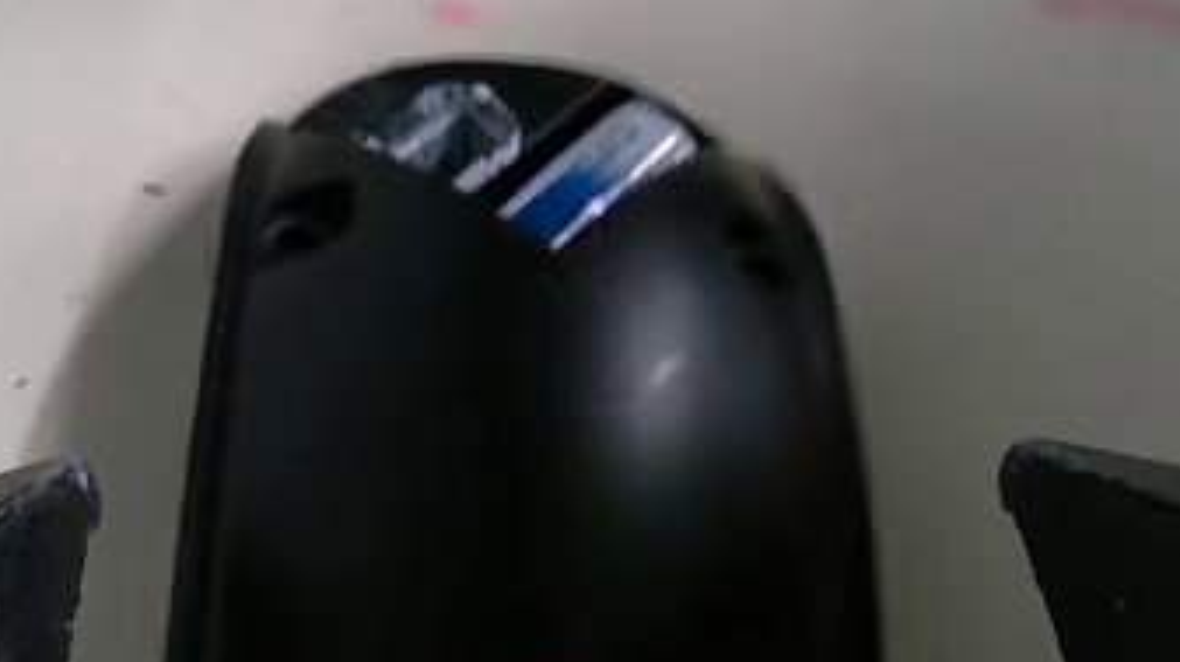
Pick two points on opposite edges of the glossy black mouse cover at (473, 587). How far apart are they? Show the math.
True size ~ 6.1 cm
Edges: (181, 563), (872, 622)
Size in the image = sqrt((872 - 181)**2 + (622 - 563)**2) = 694 px
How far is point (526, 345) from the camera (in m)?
0.121
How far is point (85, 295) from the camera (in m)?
0.145
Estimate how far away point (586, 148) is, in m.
0.136
